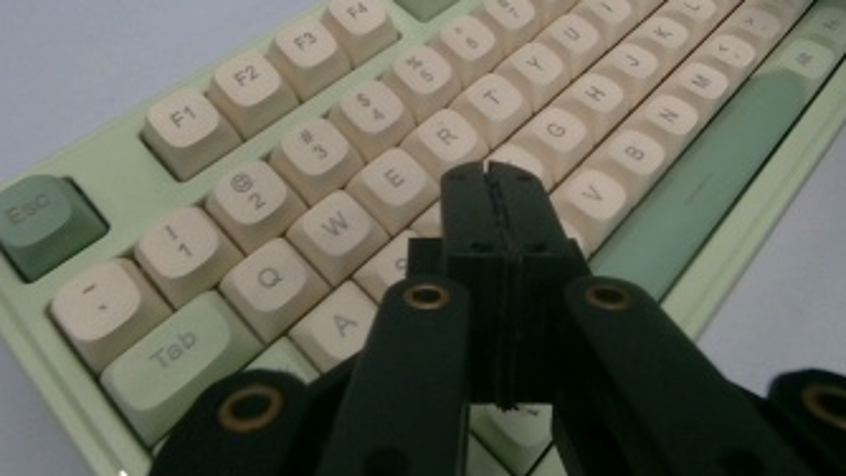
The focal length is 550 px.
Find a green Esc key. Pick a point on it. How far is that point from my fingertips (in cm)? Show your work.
Where the fingertips would meet: at (475, 214), depth ≈ 11.4 cm
Green Esc key: at (39, 221), depth ≈ 11.8 cm
Forward = object depth - fingertip depth = 11.8 - 11.4 = 0.4 cm
Right of the fingertips ≈ -9.4 cm
Down from the fingertips ≈ 0.2 cm
Distance = √(forward² + right² + down²) = √(0.4² + (-9.4)² + 0.2²) = 9.4 cm
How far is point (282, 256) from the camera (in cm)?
12.3
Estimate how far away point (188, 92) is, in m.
0.137
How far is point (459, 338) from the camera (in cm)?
6.3
